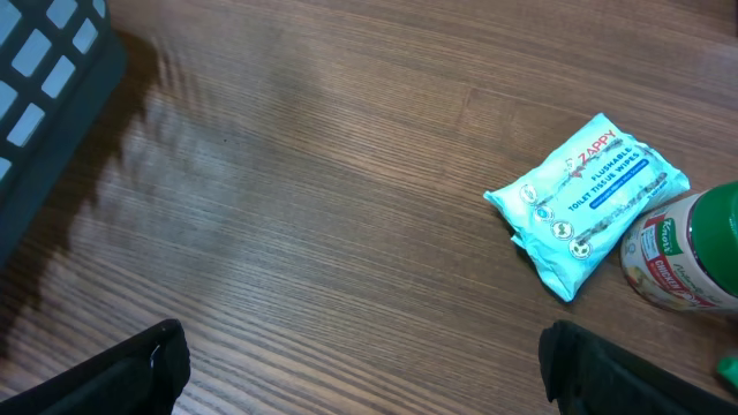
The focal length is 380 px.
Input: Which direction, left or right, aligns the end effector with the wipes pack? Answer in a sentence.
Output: The wipes pack lies to the gripper's right.
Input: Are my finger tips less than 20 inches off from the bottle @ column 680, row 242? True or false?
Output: True.
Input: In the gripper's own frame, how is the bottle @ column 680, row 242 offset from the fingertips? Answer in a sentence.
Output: In the gripper frame, the offset from the fingertips to the bottle @ column 680, row 242 is 6.8 inches right, 1.4 inches down and 4.1 inches forward.
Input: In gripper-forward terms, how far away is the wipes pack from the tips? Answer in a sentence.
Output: Only counting the approach direction, the wipes pack is forward of the fingertip plane by 5.8 inches.
